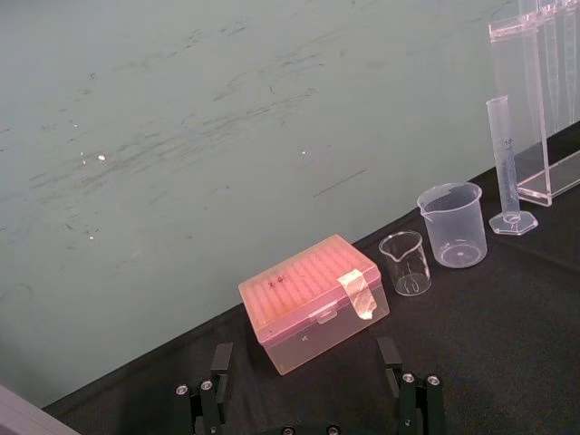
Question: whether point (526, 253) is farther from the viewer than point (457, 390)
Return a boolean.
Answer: True

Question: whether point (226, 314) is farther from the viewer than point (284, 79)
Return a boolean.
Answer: False

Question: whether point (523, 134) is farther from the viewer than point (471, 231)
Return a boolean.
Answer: True

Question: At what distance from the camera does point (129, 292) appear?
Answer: 652 millimeters.

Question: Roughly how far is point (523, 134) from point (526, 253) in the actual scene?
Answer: 524 millimeters.

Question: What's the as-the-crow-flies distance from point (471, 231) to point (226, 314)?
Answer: 313 millimeters.

